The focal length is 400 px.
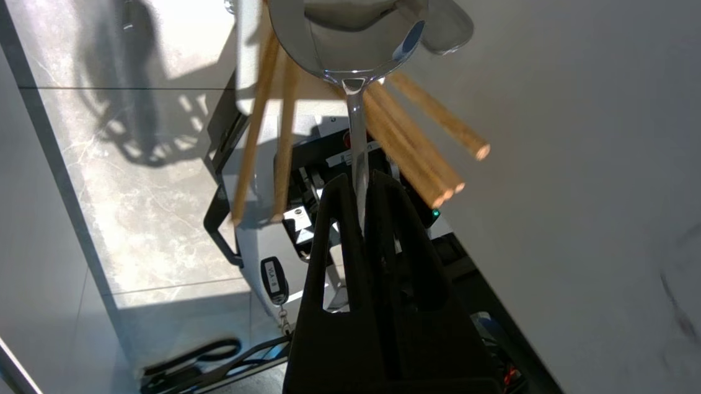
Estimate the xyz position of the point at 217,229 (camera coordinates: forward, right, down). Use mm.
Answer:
(747, -251, 61)

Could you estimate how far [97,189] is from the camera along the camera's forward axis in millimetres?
869

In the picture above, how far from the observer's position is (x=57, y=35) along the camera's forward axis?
649 mm

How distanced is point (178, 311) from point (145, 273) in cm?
20.2

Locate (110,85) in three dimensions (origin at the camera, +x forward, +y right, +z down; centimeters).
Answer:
(73.3, -44.8, -20.8)

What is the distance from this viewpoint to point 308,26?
0.402ft

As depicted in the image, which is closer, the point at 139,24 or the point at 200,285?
the point at 139,24

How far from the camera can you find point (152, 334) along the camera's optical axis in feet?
4.097

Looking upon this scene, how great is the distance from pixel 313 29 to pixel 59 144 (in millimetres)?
868

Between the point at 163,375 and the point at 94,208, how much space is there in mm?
805

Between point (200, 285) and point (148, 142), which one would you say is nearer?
point (148, 142)

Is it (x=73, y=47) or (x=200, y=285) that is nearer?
(x=73, y=47)

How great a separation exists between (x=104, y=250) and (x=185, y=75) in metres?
0.524

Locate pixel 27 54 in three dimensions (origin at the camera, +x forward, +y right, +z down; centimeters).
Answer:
(65.0, -53.8, -23.8)

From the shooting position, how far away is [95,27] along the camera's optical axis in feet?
2.164

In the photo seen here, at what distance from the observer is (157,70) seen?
74.3cm

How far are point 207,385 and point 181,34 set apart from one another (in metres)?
0.591

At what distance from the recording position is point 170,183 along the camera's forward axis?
911mm

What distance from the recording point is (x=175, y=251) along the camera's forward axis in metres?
1.048

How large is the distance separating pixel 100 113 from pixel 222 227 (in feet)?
1.070

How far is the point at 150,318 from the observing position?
1198 millimetres
